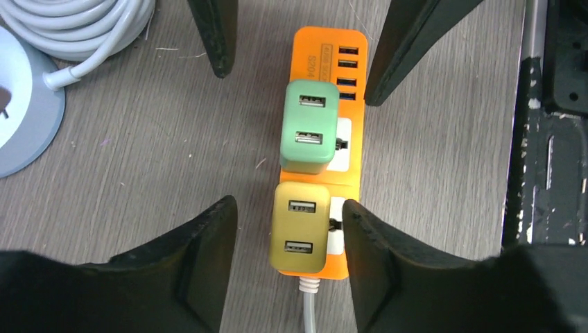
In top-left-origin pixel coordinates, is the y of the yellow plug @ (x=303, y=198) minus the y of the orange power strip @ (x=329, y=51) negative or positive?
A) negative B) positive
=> B) positive
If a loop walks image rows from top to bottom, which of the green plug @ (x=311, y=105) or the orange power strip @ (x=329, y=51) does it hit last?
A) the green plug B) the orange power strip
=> A) the green plug
